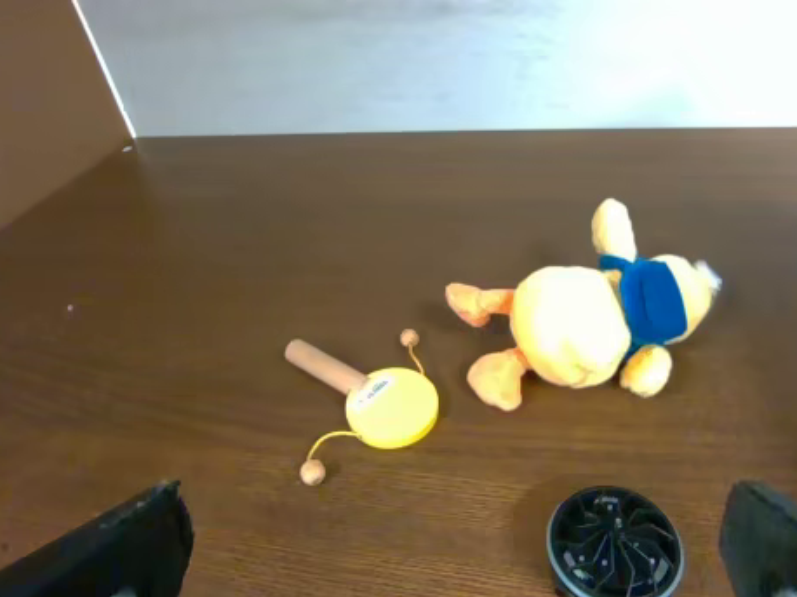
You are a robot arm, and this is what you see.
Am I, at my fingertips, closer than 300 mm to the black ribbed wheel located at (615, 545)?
yes
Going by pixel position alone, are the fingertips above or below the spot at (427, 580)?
above
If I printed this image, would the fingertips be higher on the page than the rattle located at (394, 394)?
no
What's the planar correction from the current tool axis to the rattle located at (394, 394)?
left: 36 mm, then down: 103 mm
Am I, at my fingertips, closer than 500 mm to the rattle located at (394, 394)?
yes
